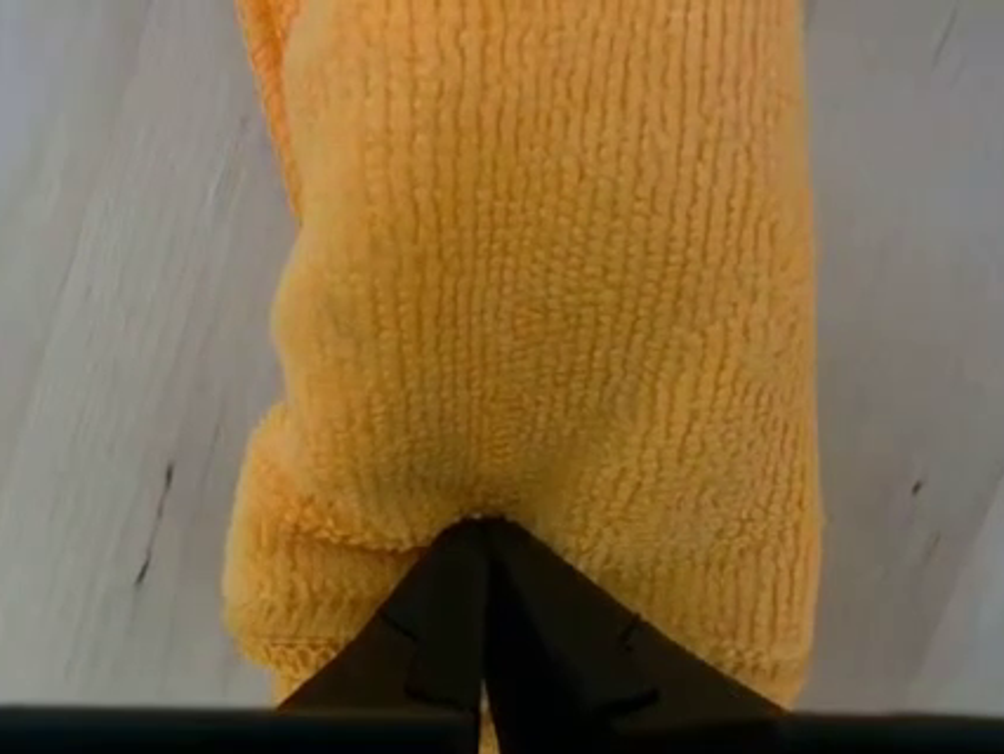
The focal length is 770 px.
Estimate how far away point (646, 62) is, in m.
0.08
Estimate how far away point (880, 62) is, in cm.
9.8
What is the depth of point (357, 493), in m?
0.09
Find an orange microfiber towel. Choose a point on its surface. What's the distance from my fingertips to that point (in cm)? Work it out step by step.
Where the fingertips would meet: pixel (480, 565), depth: about 11.0 cm
Orange microfiber towel: pixel (540, 314), depth: about 8.8 cm
Forward = object depth - fingertip depth = 8.8 - 11.0 = -2.2 cm
Right of the fingertips: about 0.5 cm
Down from the fingertips: about -3.3 cm
Straight-line distance = sqrt(forward^2 + right^2 + down^2) = sqrt((-2.2)^2 + 0.5^2 + (-3.3)^2) = 4.0 cm
